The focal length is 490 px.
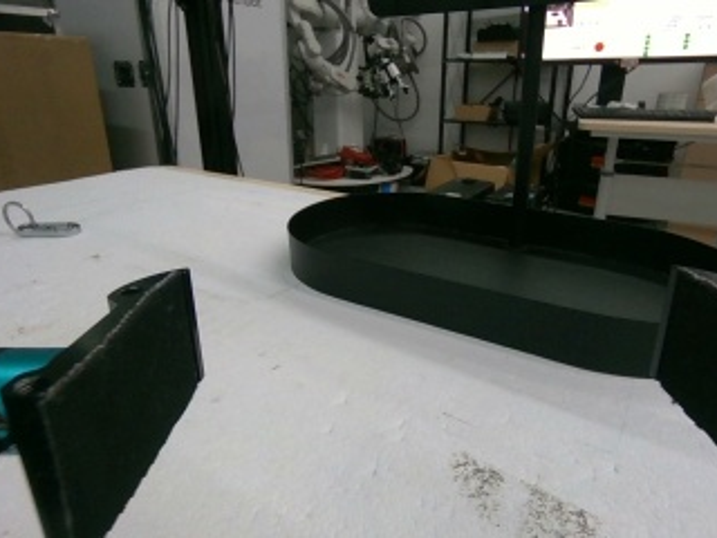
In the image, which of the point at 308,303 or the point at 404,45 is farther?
the point at 404,45

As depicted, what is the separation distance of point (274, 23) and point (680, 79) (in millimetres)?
2055

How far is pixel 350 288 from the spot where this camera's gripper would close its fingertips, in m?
0.184

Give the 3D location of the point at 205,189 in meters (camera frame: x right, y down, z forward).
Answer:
(-0.183, -0.095, 0.589)

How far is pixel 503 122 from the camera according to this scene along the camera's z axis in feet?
9.445

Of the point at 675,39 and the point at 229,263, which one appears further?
the point at 675,39

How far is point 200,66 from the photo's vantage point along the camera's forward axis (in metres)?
1.388

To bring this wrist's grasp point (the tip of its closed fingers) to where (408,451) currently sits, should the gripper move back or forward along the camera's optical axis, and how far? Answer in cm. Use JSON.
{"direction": "forward", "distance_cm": 7.2}

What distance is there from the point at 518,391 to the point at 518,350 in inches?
1.36

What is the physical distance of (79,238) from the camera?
0.423 m

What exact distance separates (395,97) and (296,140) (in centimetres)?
72.4

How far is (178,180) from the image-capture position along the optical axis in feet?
2.084

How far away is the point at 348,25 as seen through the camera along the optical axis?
2.813m

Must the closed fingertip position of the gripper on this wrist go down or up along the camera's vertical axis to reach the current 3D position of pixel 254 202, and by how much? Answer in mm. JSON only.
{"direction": "up", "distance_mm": 77}

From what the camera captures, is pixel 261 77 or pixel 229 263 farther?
pixel 261 77

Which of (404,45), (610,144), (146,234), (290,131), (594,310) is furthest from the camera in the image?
(404,45)

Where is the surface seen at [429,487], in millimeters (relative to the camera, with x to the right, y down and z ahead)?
(24, 75, 167)

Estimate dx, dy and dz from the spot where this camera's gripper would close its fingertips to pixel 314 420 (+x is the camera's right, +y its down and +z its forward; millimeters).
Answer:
(-30, 56, 89)

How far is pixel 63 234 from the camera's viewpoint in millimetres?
432

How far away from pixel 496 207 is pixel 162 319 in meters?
0.340

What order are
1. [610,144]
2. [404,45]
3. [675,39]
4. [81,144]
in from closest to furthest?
[675,39]
[610,144]
[81,144]
[404,45]

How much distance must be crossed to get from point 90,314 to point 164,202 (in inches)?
10.42

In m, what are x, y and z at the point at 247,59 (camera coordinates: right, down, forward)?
(-0.551, -1.047, 2.440)

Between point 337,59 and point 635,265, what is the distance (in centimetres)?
285.4

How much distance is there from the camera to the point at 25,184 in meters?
1.855

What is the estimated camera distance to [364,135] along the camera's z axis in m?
3.570

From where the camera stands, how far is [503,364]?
23.5 cm
